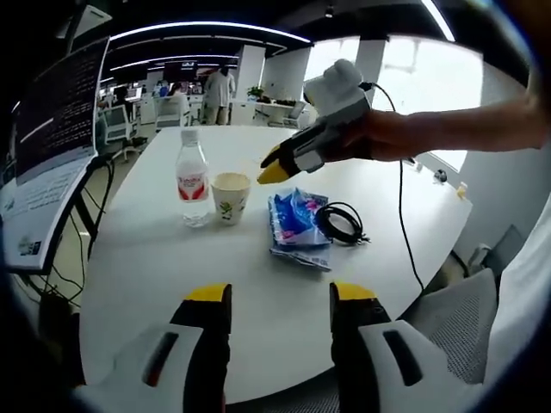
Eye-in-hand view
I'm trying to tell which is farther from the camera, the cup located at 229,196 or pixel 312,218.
Pixel 312,218.
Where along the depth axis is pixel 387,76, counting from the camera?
It's about 202.4cm away.
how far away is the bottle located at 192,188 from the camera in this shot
It's roughly 26.0cm from the lens.
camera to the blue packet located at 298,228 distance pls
The blue packet located at 298,228 sits about 31.3cm away.
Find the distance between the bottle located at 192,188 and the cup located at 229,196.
Just about 6.4cm.
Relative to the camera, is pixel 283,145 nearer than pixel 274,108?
yes
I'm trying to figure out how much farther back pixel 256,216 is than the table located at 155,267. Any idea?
14.8cm farther.
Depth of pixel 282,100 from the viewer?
I'd say 347.4cm.
